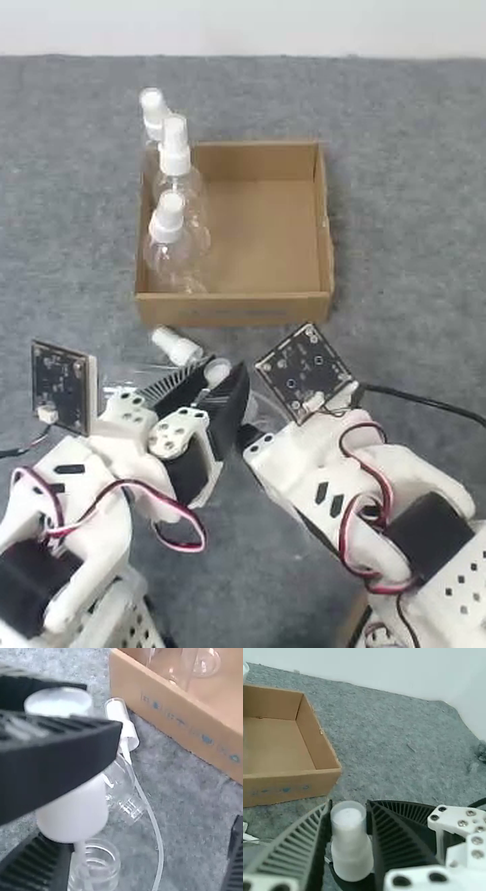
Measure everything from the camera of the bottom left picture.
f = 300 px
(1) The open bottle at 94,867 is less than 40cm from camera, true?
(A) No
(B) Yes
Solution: (B) Yes
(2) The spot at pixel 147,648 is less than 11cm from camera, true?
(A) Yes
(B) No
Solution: (B) No
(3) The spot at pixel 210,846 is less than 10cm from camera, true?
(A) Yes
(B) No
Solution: (B) No
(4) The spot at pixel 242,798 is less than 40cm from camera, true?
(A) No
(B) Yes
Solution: (B) Yes
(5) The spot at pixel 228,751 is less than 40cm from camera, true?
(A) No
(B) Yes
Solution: (B) Yes
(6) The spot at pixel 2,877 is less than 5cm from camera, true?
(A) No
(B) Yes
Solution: (A) No
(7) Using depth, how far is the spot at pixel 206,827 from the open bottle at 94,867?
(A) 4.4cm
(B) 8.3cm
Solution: (B) 8.3cm
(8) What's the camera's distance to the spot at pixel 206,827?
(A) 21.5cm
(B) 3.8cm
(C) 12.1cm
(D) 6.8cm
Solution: (A) 21.5cm
